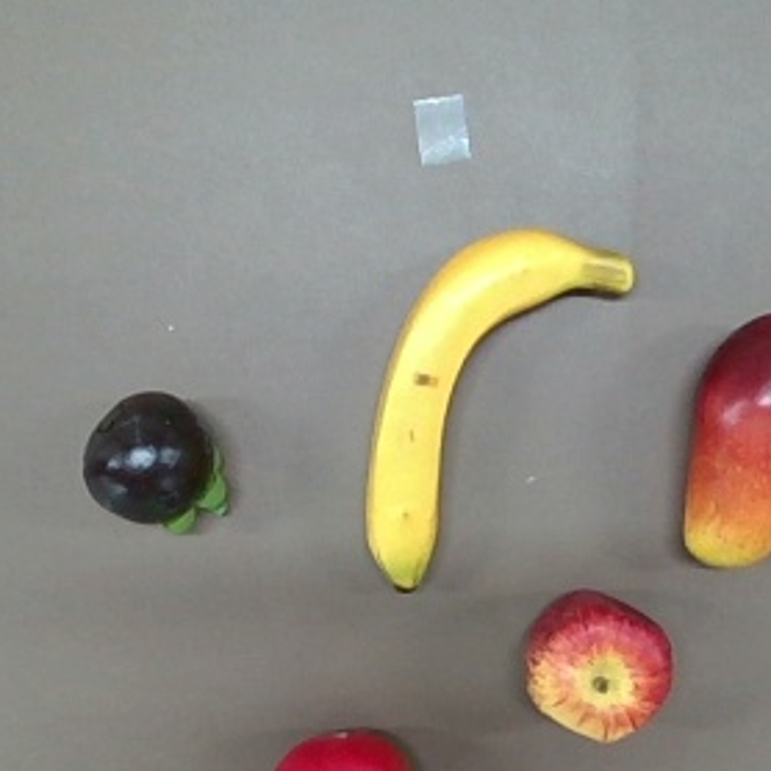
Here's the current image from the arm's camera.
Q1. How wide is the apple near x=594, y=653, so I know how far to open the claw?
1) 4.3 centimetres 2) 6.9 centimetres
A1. 2)

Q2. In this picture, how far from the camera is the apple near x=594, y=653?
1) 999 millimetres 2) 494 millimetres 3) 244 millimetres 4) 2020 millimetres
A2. 2)

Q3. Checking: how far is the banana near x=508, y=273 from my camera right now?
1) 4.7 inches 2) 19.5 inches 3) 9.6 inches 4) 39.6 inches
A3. 2)

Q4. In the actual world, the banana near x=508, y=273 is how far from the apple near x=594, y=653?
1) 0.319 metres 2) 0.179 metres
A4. 2)

